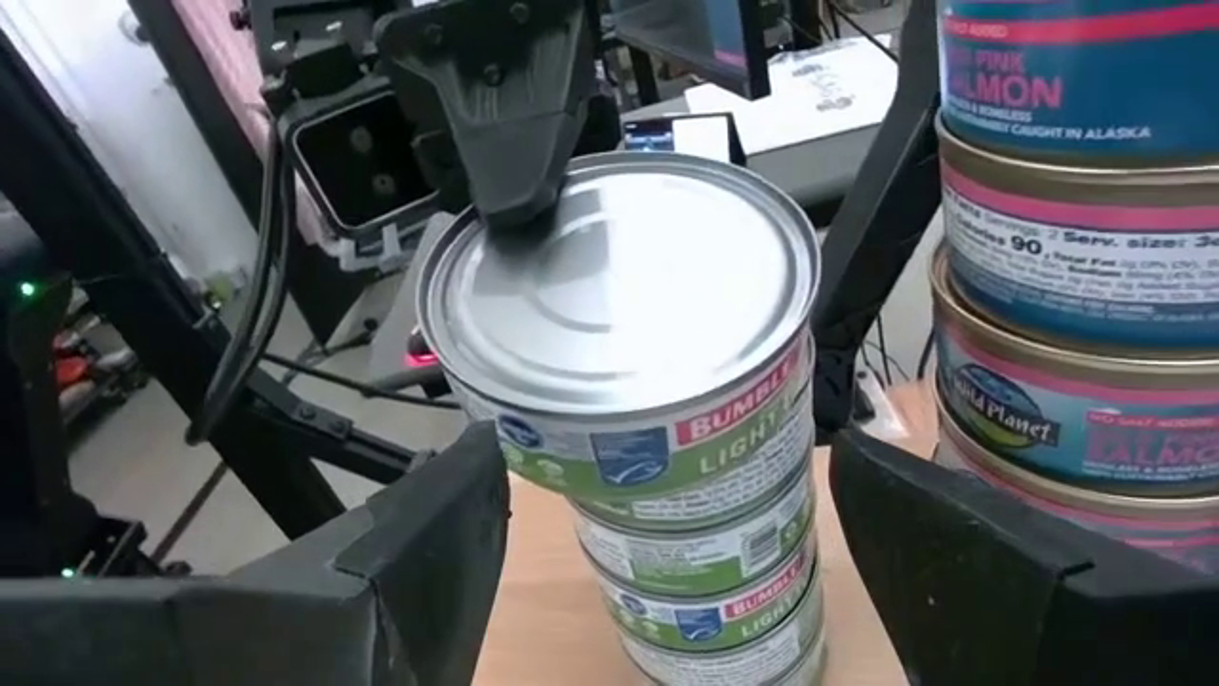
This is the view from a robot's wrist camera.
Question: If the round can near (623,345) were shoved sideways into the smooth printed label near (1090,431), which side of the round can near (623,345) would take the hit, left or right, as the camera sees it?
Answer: right

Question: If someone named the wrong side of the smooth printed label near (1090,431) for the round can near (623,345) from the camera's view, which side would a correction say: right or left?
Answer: left

